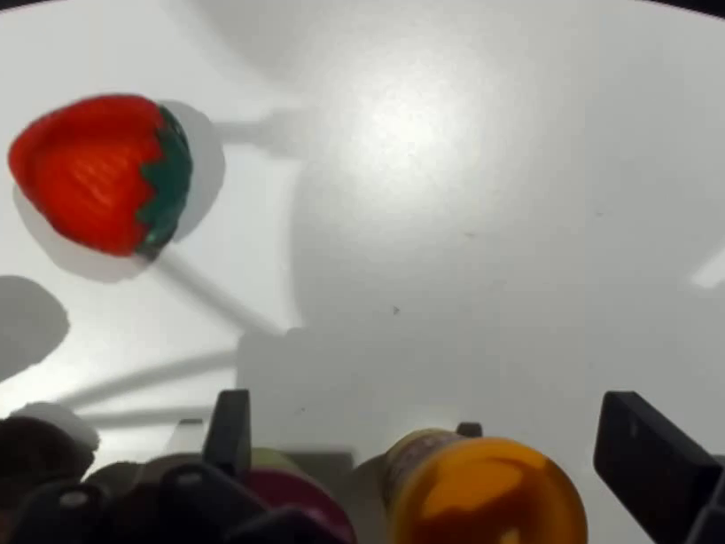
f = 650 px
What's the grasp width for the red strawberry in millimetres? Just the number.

48

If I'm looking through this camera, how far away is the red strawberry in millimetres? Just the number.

174

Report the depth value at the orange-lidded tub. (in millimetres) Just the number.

164

